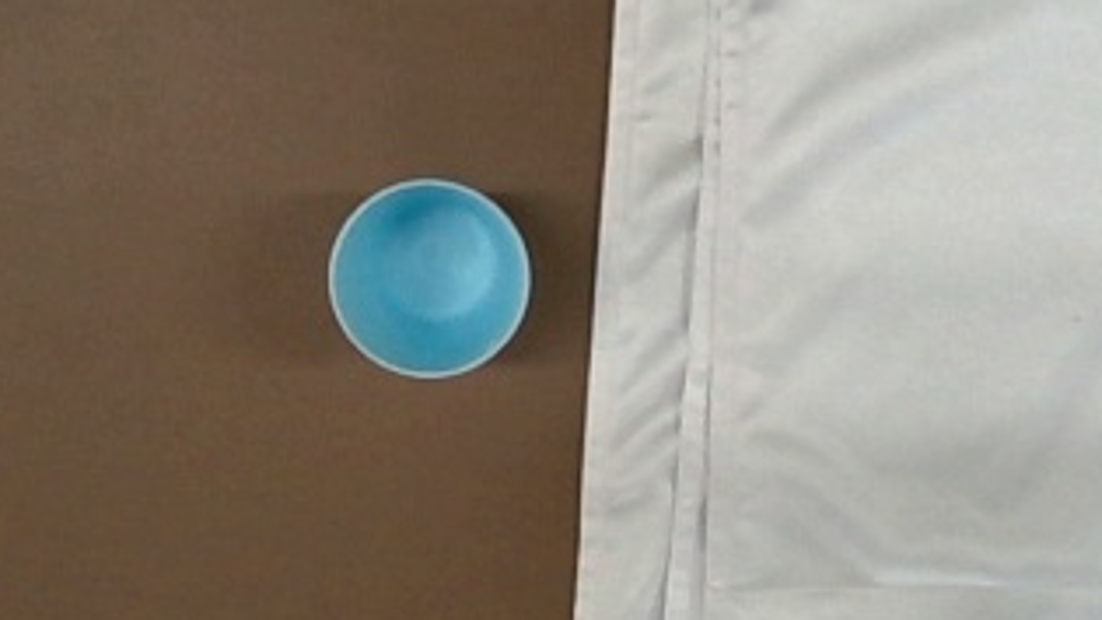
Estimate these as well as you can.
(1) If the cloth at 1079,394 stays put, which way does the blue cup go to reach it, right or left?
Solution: right
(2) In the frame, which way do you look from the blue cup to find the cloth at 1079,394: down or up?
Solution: down
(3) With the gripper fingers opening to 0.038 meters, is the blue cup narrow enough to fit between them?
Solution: nope
